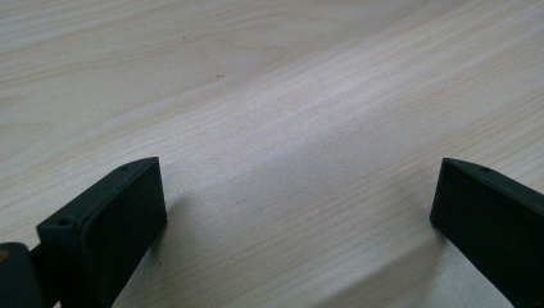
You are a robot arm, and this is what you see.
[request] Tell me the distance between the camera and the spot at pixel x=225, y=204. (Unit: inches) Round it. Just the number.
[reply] 4
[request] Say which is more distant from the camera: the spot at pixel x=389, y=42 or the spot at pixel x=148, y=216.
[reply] spot at pixel x=389, y=42
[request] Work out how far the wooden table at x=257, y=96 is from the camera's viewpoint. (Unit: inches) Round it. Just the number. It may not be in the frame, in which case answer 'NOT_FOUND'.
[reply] 5
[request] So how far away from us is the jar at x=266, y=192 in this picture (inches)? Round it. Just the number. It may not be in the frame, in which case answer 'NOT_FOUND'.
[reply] NOT_FOUND
